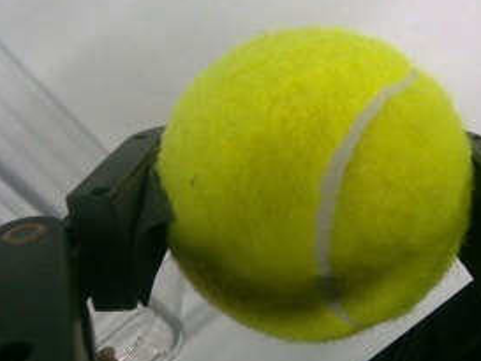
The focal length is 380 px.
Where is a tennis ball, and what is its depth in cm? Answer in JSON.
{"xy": [314, 168], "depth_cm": 6.9}
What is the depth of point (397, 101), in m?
0.073
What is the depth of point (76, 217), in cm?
7.2
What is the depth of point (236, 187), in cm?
7.2
